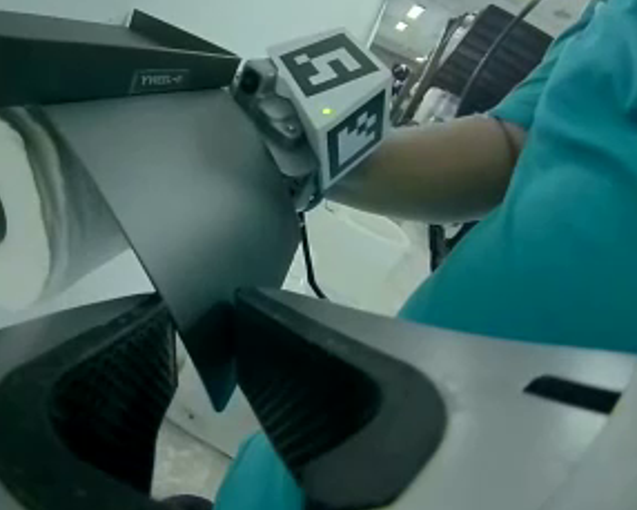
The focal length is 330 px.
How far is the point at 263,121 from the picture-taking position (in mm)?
204

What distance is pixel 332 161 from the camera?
20.6cm

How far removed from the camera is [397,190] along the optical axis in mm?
314

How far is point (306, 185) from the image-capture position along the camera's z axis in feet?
0.71

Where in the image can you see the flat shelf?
(47, 36)

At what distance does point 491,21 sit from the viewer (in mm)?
3565

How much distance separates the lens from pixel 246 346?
10.7 cm

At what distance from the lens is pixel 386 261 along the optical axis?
7.438 feet

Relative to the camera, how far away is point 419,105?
4.46 m
